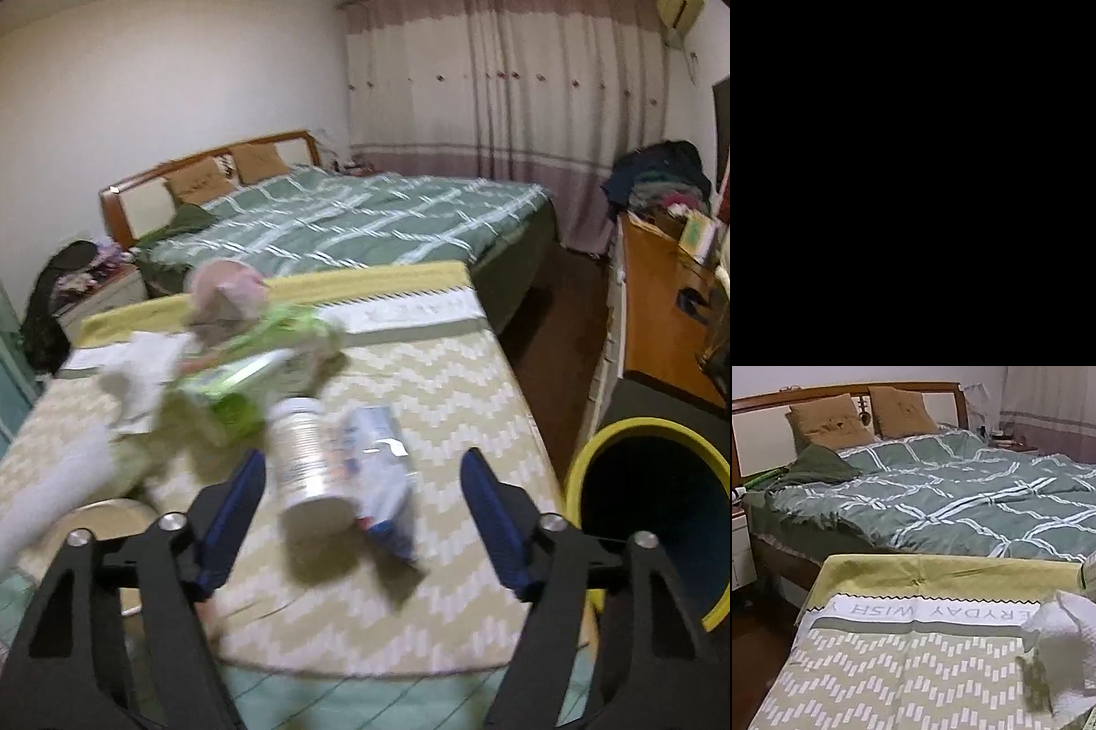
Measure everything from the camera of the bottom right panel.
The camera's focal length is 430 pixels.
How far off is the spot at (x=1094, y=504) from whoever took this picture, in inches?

60.5in

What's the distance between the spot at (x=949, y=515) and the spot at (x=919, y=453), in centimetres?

120.8cm

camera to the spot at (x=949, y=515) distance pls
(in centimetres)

134.3cm

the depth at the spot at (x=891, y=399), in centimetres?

269.9cm

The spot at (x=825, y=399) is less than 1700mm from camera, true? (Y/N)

N

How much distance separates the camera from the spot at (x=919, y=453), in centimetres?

245.9cm

